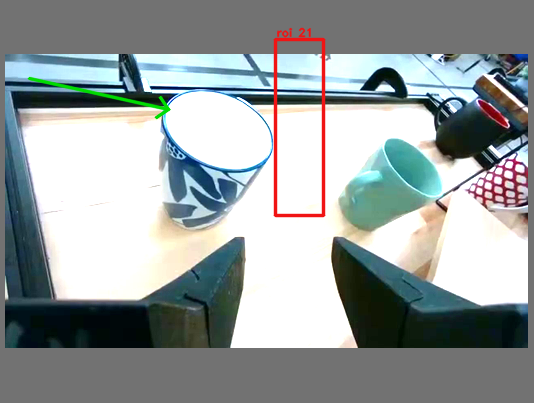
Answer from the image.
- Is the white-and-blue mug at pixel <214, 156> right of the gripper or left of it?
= left
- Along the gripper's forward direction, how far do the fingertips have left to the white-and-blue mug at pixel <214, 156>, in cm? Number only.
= 15.5
